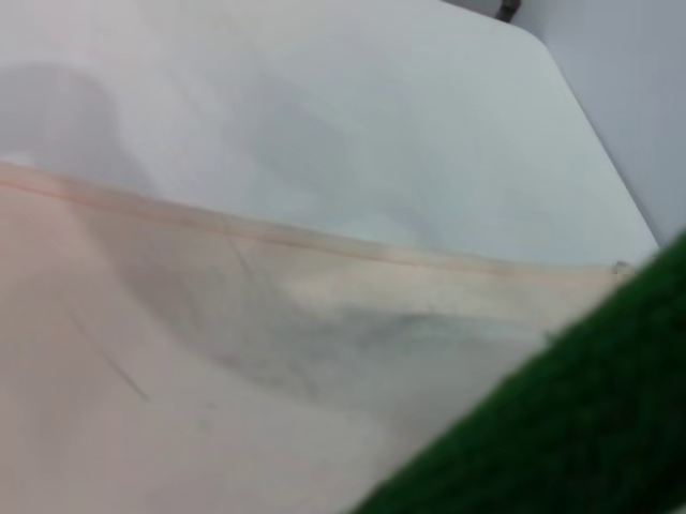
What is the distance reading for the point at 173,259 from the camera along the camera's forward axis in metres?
0.29

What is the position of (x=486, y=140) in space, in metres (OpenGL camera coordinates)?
(0.098, 0.085, -0.471)

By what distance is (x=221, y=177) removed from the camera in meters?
0.34

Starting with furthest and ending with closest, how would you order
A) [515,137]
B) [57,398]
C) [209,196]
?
[515,137] > [209,196] > [57,398]

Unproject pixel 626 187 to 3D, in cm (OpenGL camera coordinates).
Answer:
(21.8, 5.6, -51.7)

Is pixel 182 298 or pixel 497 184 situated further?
pixel 497 184

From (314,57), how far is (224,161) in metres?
0.14

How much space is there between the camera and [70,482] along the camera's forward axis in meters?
0.21

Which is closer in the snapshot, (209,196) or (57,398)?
(57,398)

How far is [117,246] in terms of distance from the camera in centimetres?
28.1

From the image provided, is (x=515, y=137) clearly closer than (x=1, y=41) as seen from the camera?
No

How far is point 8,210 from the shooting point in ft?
0.89

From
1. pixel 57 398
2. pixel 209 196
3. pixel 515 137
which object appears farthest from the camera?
pixel 515 137

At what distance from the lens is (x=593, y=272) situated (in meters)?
0.41

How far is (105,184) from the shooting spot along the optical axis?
0.988 feet

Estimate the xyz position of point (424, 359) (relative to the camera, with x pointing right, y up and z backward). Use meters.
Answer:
(0.036, -0.048, -0.309)

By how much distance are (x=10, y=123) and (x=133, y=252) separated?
0.299ft

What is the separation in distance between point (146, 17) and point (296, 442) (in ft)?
0.94

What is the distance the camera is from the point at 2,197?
27.5 centimetres

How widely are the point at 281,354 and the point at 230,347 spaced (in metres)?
0.02

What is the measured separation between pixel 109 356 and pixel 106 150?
0.386ft

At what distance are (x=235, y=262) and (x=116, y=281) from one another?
54 mm

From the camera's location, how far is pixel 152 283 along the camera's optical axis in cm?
27.6
